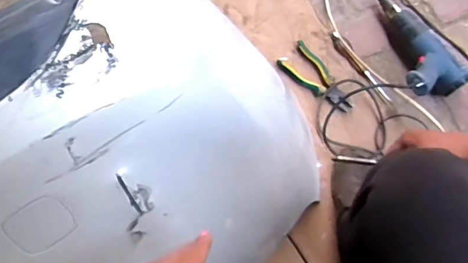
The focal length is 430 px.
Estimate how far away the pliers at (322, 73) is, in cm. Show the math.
Edges: (296, 48), (352, 106)
Real size across the view ≈ 18.5 cm
Size in pixels = √((352 - 296)² + (106 - 48)²) = 81 px
Depth = focal length × real size / size in pixels = 430 × 18.5 / 81 = 98.2 cm
